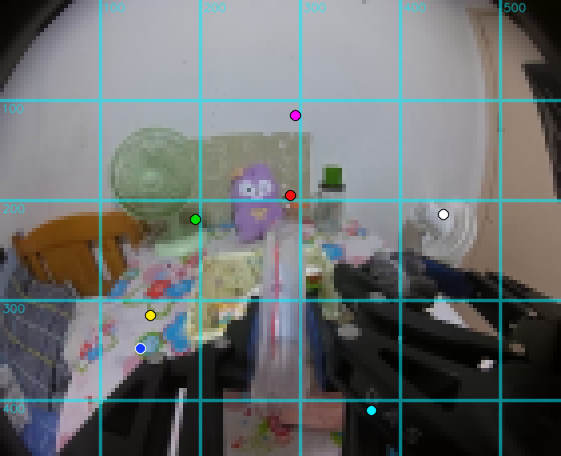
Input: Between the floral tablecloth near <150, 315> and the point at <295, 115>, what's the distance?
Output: 64.5 centimeters
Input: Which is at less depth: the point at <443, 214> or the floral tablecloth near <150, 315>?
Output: the floral tablecloth near <150, 315>
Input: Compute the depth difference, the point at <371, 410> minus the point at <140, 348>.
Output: -21.7 centimeters
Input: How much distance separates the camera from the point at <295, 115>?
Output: 57.5 centimeters
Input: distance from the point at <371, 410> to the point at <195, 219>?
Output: 70.8 centimeters
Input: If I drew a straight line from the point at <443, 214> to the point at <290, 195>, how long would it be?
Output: 58.3 centimeters
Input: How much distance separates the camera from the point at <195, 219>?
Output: 66.5 centimeters
